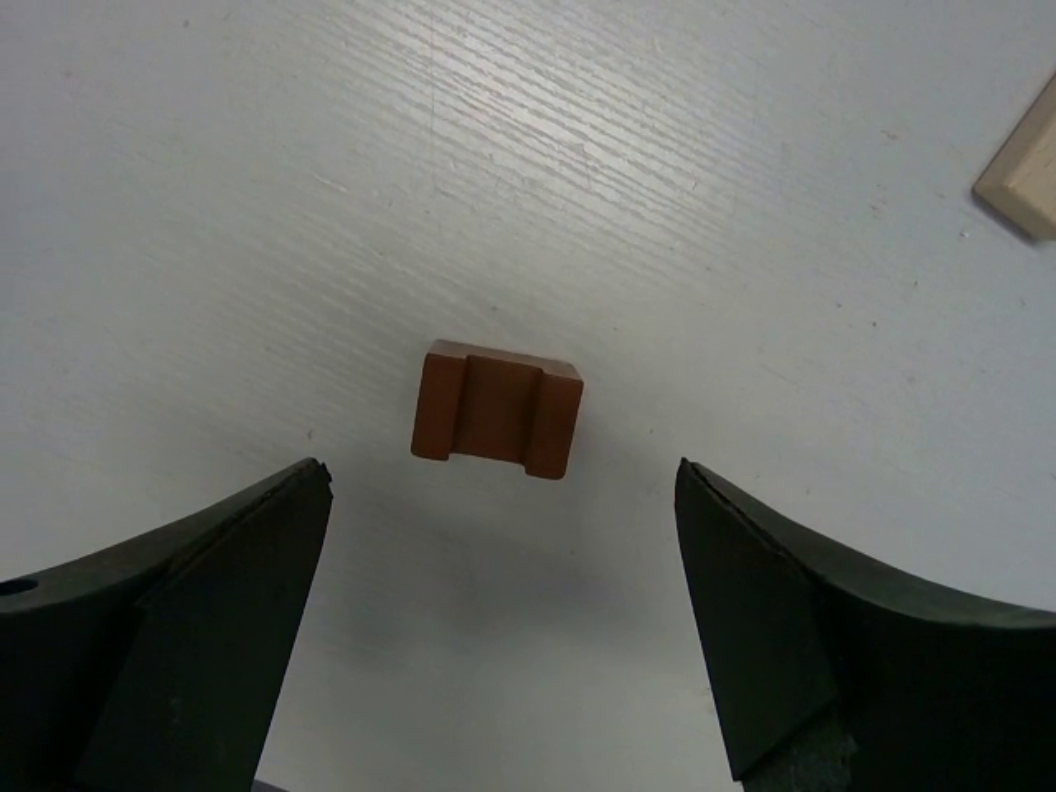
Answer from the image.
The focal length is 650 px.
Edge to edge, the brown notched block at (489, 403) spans 1.7 in.
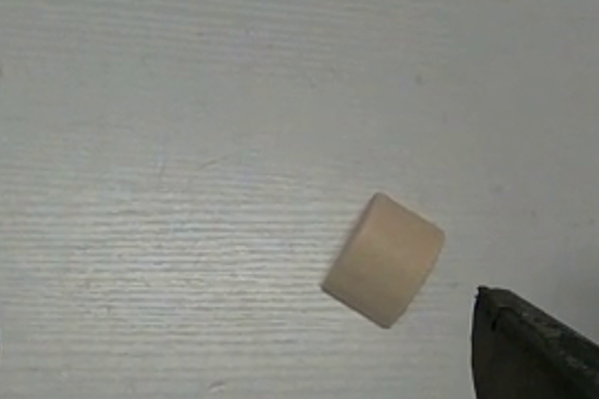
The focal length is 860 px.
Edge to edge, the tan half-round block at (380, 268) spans 1.2 in.
